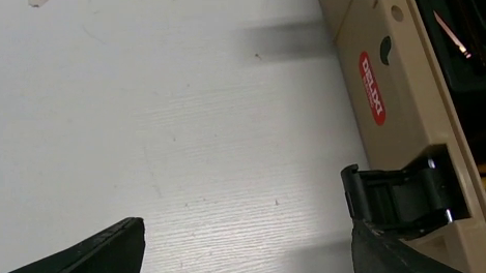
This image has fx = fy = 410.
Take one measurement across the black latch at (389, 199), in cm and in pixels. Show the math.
True size ≈ 7.0 cm
Endpoints: (348, 206), (460, 189)
Apparent size = √((460 − 348)² + (206 − 189)²) = 113 px
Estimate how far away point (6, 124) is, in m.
0.415
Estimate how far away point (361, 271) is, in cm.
13.6
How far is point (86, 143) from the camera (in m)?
0.417
